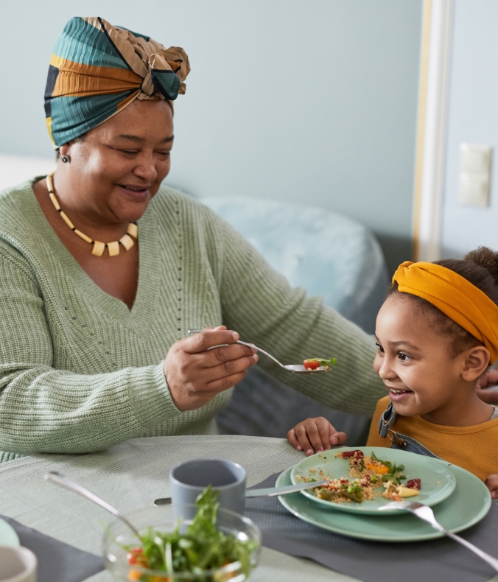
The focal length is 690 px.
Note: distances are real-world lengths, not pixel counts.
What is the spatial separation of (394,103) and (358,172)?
238mm

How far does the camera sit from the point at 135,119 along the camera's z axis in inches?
53.7

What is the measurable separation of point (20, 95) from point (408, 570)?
2920 millimetres

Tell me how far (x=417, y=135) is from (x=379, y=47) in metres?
0.28

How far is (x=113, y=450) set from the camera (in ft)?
3.67

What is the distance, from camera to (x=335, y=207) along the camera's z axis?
2.25m

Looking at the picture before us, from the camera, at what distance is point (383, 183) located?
2.12 meters

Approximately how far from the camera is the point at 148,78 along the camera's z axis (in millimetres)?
1340

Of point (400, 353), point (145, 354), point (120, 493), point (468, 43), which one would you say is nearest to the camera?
point (120, 493)

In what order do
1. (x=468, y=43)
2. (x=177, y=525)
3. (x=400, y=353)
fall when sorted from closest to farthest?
(x=177, y=525) → (x=400, y=353) → (x=468, y=43)

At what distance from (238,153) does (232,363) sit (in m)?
1.52

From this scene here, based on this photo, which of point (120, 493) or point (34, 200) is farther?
point (34, 200)

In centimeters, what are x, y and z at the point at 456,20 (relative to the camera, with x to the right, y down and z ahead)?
(54, -71, 182)

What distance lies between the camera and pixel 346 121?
7.04 ft

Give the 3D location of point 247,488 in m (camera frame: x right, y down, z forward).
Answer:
(0.00, 0.27, 0.96)

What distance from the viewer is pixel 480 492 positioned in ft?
2.95

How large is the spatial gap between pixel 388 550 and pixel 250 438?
0.39m

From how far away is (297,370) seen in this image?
1222mm

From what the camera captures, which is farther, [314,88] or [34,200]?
[314,88]

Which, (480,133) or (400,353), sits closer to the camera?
(400,353)

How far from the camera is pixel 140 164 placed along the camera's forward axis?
1.40m

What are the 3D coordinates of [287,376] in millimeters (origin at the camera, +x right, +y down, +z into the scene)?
(90, 197, 1608)

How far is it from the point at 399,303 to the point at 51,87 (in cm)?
83
